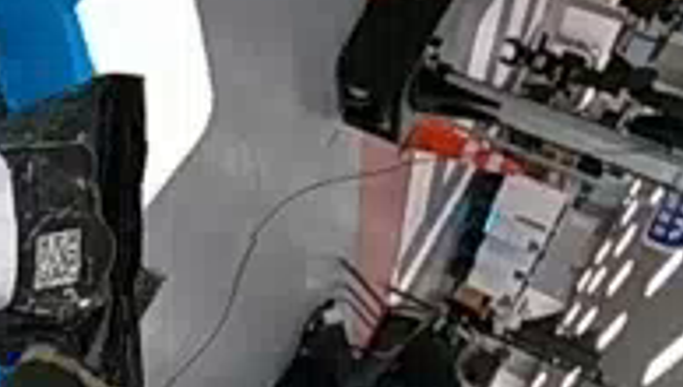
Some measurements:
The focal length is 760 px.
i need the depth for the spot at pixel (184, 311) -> About 2.97 m
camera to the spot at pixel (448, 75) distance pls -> About 3.41 m
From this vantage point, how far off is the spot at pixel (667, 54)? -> About 10.45 m
